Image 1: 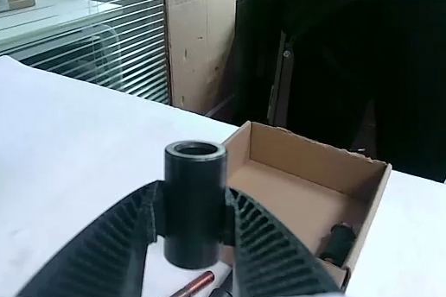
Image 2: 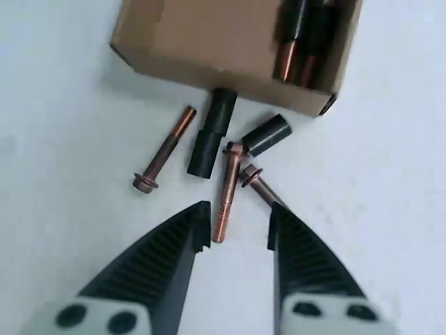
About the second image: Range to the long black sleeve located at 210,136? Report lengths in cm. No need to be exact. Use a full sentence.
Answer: The camera's distance to the long black sleeve located at 210,136 comes out to 22 cm.
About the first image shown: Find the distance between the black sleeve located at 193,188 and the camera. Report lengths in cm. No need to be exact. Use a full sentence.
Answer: The camera is separated from the black sleeve located at 193,188 by 12 cm.
